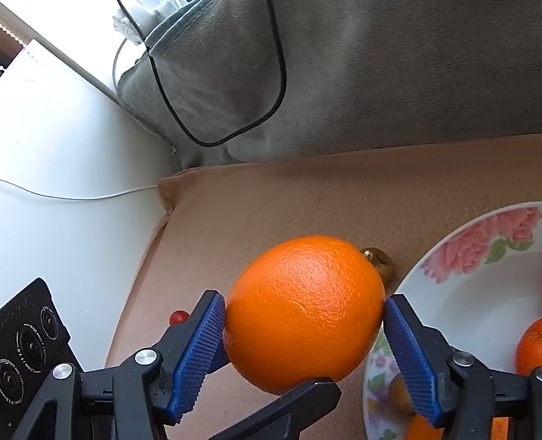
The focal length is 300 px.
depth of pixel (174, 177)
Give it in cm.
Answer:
Roughly 44.9 centimetres.
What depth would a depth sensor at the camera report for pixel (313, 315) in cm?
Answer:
Roughly 10.0 centimetres from the viewpoint.
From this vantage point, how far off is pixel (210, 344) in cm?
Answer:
Roughly 10.1 centimetres from the viewpoint.
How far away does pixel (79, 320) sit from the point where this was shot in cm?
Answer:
39.4 centimetres, roughly.
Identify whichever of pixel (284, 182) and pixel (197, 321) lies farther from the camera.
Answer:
It's pixel (284, 182).
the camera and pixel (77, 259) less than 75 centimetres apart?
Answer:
yes
